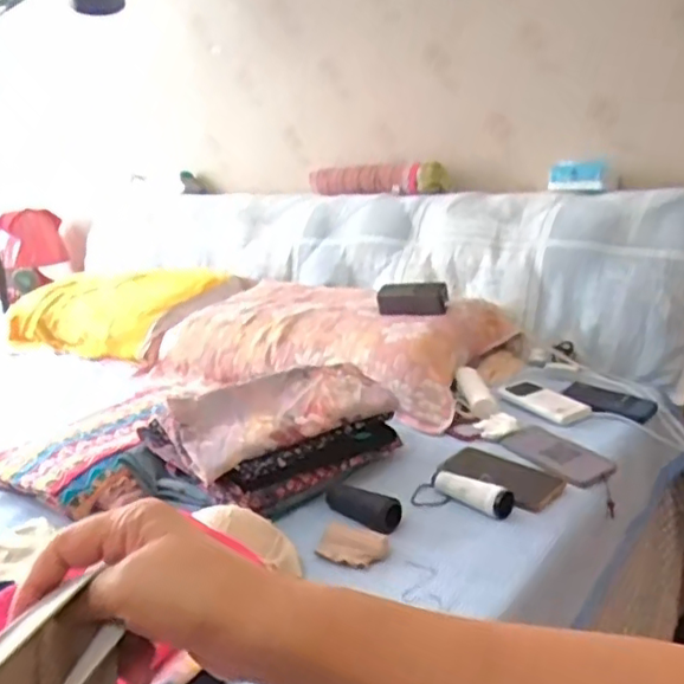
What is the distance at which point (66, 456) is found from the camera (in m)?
1.001

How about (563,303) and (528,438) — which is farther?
(563,303)

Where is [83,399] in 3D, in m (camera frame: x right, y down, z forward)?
(-0.546, 0.121, 1.495)

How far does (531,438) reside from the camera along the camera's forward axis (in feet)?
3.472

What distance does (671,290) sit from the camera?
1253 mm

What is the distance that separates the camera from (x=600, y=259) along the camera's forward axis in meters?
1.295

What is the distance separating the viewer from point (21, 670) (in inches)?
12.93

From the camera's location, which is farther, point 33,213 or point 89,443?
point 33,213

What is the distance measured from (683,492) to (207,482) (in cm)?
83.5

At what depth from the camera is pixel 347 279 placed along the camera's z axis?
1696 millimetres

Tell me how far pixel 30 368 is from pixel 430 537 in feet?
3.811

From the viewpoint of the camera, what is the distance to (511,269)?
1.379m

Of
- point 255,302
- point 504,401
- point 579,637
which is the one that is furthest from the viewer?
point 255,302

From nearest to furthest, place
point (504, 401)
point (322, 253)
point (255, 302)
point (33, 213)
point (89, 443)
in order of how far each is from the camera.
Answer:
1. point (89, 443)
2. point (504, 401)
3. point (255, 302)
4. point (322, 253)
5. point (33, 213)

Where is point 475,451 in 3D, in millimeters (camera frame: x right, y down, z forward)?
(187, 154, 996)

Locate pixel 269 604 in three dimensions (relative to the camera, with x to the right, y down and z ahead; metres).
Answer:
(-0.032, 0.115, 0.311)

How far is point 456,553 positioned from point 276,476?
242 millimetres

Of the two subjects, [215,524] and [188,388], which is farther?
[188,388]

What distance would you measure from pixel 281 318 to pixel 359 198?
1.310ft

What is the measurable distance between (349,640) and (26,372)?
1.521 meters

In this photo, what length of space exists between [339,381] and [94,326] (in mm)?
804

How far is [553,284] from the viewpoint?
4.396 ft

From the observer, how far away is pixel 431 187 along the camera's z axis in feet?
5.414
